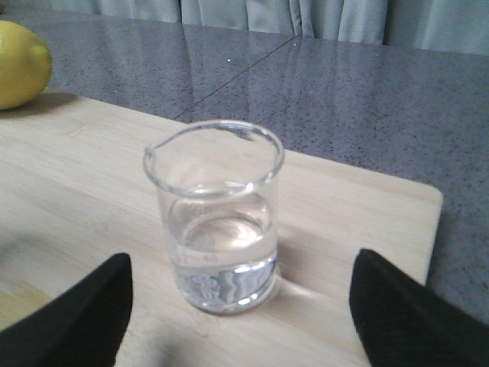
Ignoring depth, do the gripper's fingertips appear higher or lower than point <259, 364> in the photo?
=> higher
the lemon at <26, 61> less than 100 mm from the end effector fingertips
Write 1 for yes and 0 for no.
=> 0
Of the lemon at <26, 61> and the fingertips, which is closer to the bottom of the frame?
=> the fingertips
